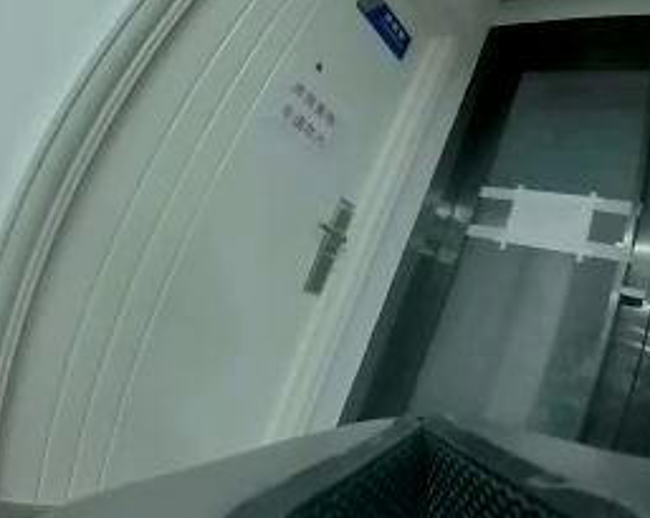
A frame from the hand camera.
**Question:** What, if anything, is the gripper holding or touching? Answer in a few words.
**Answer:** Nothing that can be seen.

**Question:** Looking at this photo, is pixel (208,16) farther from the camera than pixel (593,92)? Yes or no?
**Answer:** no

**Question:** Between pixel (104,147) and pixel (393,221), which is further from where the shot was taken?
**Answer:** pixel (393,221)

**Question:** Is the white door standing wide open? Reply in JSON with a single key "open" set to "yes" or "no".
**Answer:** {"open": "no"}

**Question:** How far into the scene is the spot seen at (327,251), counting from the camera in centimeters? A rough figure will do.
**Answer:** 133 centimetres

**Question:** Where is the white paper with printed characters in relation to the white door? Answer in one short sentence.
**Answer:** The white paper is stuck on the front of the white door.

